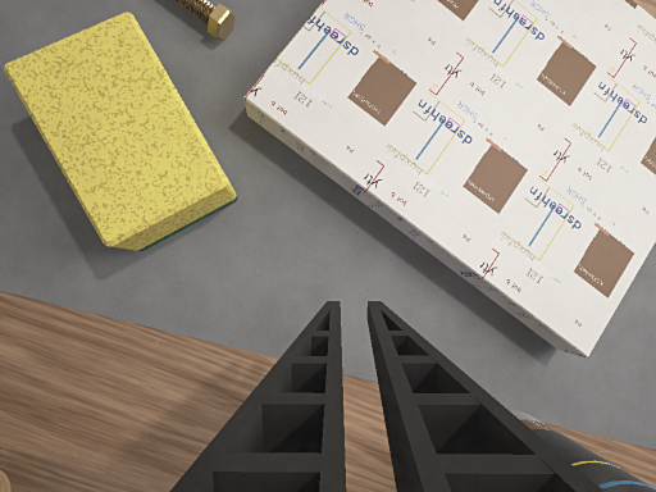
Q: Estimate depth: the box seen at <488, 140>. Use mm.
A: Its depth is about 197 millimetres.
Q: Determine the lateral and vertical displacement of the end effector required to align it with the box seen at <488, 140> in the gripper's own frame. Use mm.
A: 77 millimetres to the right and 61 millimetres up, roughly.
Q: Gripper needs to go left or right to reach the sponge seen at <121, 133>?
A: Confirmed: left.
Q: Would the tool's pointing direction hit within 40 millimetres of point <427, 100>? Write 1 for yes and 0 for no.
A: 0
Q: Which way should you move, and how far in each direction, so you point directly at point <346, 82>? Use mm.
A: Move the gripper 1 millimetre to the left and 91 millimetres up.
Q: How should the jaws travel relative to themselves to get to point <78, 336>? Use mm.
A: Approximately 139 millimetres to the left, 39 millimetres down and 58 millimetres forward.
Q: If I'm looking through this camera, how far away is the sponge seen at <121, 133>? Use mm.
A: The sponge seen at <121, 133> sits about 159 millimetres away.
